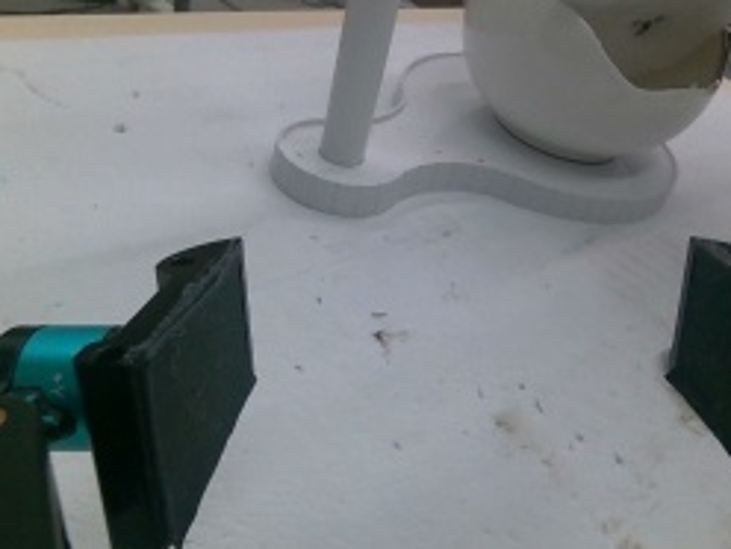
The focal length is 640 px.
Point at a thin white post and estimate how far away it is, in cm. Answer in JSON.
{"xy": [361, 63], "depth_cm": 25.6}
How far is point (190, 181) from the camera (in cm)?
26.6
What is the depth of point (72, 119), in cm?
27.8
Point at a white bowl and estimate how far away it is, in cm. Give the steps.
Position in the image: (570, 104)
Edge pixels: (467, 4), (691, 122)
Size in pixels = √((691 - 467)² + (122 - 4)²) = 253 px
True size ≈ 12.6 cm
Depth = focal length × true size / size in pixels = 640 × 12.6 / 253 = 31.9 cm
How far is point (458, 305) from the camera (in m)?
0.25
